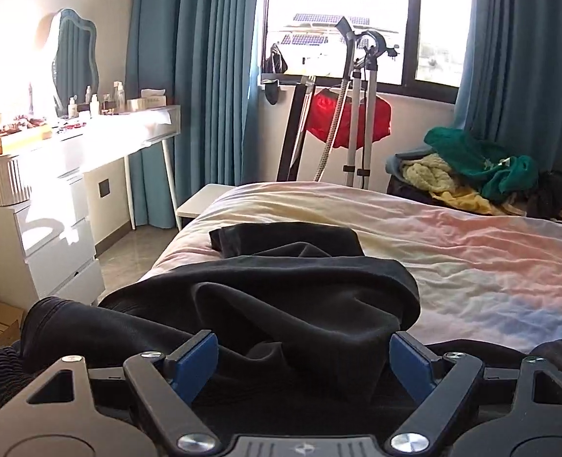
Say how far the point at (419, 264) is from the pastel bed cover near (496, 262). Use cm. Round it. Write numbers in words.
Eighteen centimetres.
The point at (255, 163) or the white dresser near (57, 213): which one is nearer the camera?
The white dresser near (57, 213).
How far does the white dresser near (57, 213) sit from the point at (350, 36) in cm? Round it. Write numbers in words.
One hundred twenty-seven centimetres.
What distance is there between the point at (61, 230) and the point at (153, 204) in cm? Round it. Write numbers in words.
One hundred nine centimetres.
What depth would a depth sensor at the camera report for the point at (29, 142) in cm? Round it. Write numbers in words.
Ninety-eight centimetres.
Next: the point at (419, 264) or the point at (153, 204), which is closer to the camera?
The point at (419, 264).
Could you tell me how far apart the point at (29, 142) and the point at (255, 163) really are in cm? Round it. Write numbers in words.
One hundred thirty-two centimetres.
